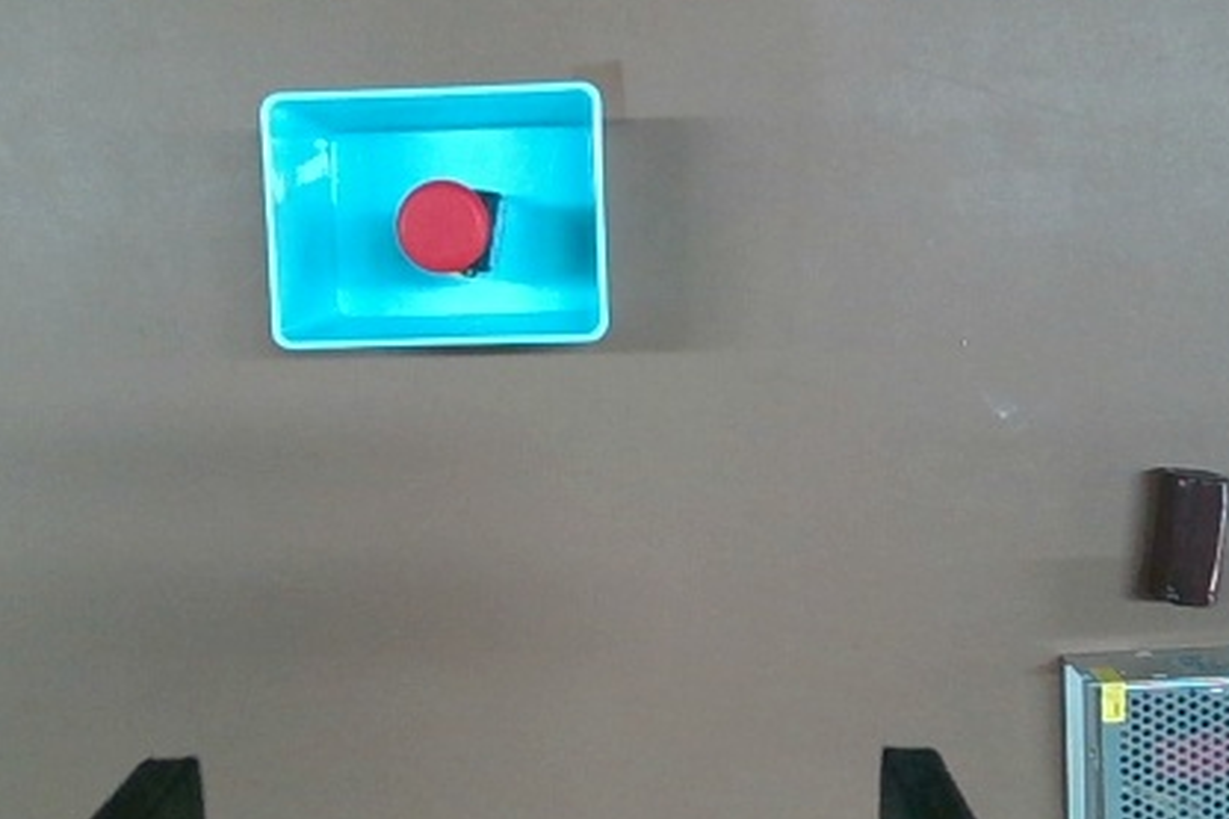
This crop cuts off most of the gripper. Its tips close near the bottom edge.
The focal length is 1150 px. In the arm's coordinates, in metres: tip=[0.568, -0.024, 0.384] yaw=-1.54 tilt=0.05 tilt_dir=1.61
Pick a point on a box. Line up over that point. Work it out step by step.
Box: pixel (438, 320)
Spot straight below the gripper: (641, 402)
Gap right in the picture ≈ -0.096 m
Gap up in the picture ≈ 0.043 m
Picture right, in the arm's axes = (cos(yaw), sin(yaw)) = (cos(-1.54), sin(-1.54)) = (0.031, -1.000)
Picture up, in the arm's axes = (-sin(yaw), cos(yaw)) = (1.000, 0.031)
Move = gap right × picture right + gap up × picture up = -0.096 × (0.031, -1.000) + 0.043 × (1.000, 0.031) = (0.040, 0.097) m
Goal = tip + move = (0.568, -0.024) + (0.040, 0.097) = (0.608, 0.073) m
Distance to move = √(0.040² + 0.097²) = 0.105 m
Already lined up (within 0.02 m)? 0.105 ≥ 0.02, so no
